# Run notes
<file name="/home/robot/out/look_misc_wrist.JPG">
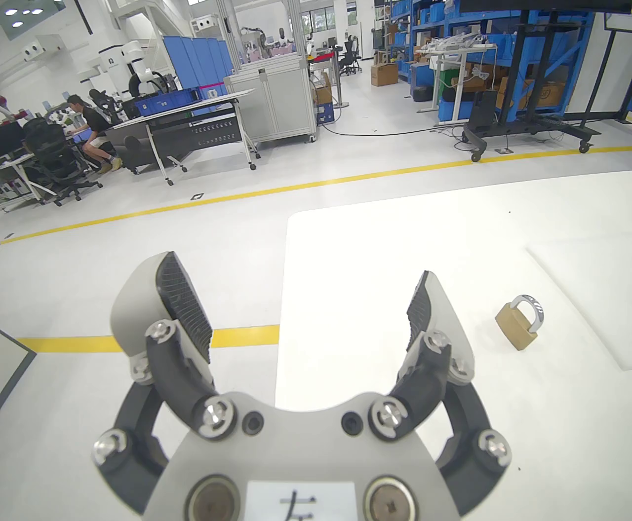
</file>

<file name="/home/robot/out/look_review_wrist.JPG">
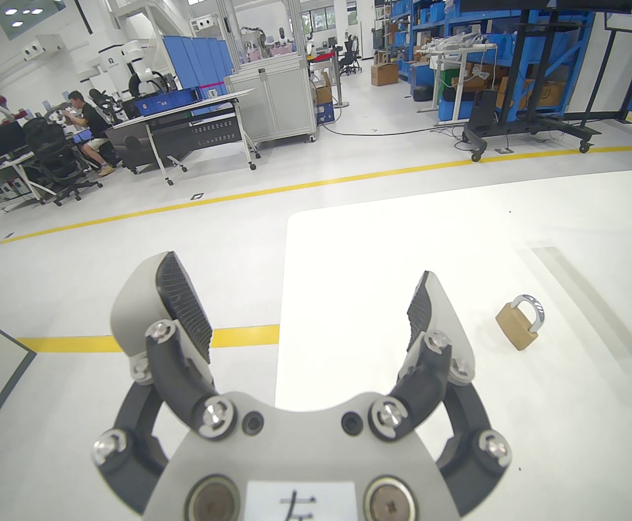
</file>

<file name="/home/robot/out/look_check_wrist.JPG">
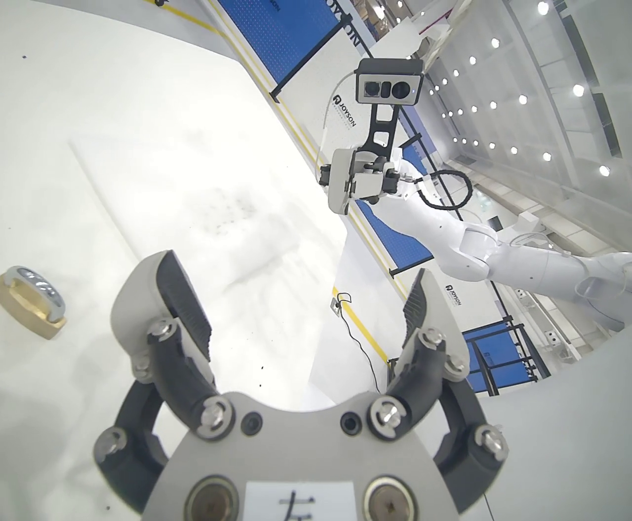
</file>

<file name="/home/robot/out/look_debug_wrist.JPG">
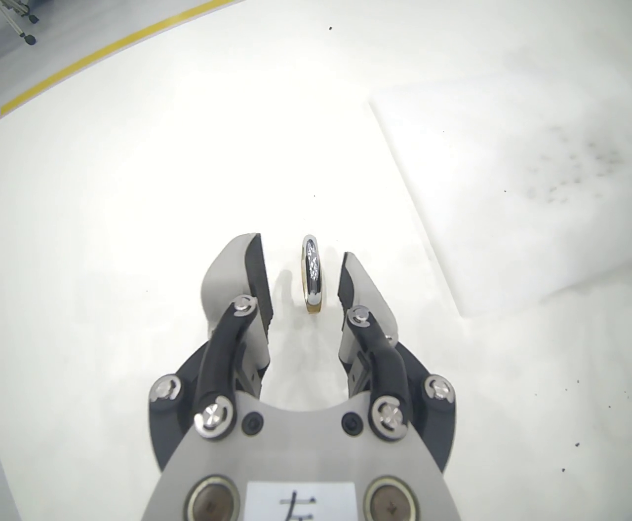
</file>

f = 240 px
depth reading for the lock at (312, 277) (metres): 0.12
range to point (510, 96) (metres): 0.20
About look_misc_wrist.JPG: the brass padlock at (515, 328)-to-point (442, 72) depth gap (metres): 2.60
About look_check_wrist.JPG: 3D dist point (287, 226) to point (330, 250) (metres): 0.18
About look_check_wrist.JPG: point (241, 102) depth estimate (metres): 0.52
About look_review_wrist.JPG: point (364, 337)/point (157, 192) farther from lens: point (157, 192)
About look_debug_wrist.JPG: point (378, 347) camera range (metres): 0.08
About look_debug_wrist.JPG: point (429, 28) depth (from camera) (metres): 0.22
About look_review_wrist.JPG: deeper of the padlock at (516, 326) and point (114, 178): point (114, 178)
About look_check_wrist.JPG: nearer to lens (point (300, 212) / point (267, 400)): point (267, 400)
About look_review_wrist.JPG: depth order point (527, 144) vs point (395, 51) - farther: point (395, 51)
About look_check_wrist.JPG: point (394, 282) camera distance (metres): 3.72
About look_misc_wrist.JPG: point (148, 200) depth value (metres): 2.56
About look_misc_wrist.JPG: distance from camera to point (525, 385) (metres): 0.23
